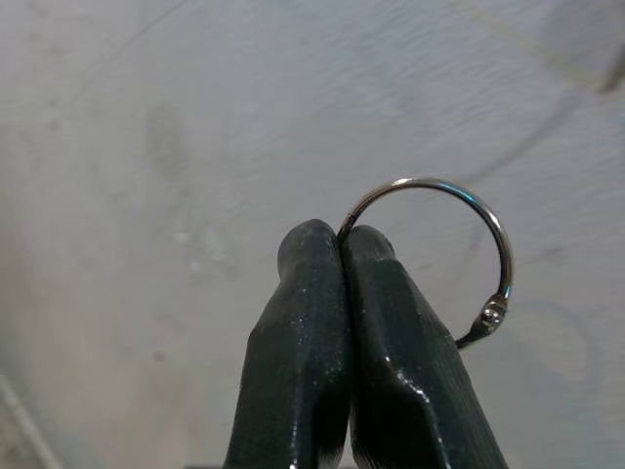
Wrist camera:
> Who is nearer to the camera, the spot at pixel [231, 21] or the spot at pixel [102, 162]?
spot at pixel [231, 21]
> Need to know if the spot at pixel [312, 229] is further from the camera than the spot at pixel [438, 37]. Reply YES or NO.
NO
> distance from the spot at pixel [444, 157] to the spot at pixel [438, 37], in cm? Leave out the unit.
4.8
